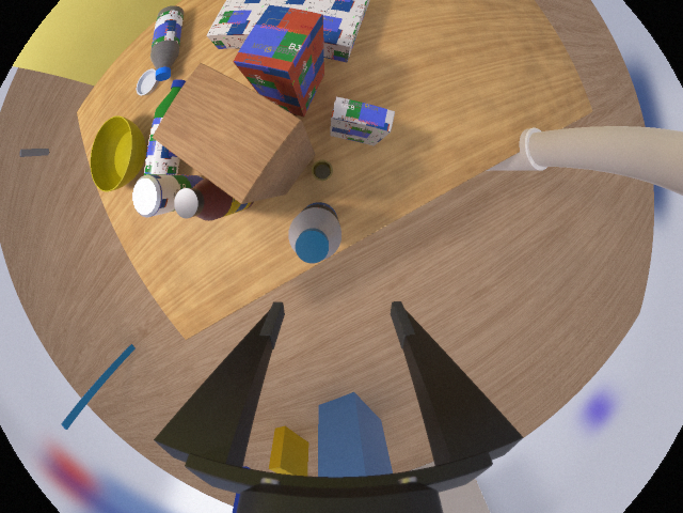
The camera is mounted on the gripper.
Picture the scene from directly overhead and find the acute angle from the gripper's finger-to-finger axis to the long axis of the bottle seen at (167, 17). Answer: 82 degrees.
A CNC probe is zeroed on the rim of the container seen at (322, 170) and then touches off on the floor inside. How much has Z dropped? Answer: 0.030 meters.
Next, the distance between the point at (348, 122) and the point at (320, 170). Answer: 0.113 meters.
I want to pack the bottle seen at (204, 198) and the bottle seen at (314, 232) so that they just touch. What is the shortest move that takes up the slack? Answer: 0.079 meters.
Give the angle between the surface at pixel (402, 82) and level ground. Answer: 0 degrees.
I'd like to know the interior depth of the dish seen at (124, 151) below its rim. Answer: 0.057 meters.
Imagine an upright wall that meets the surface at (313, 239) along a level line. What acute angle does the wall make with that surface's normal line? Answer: 0 degrees.
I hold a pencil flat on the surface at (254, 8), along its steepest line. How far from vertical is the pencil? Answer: 90 degrees.
